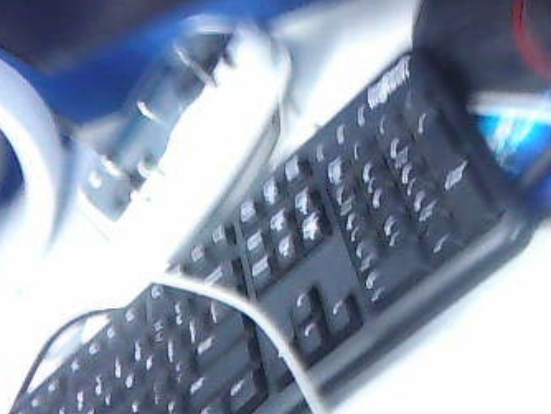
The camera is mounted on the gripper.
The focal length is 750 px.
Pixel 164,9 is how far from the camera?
Approximately 0.378 metres.
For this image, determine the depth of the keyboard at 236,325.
Approximately 0.411 metres.
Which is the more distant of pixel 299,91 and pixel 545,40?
Pixel 299,91.
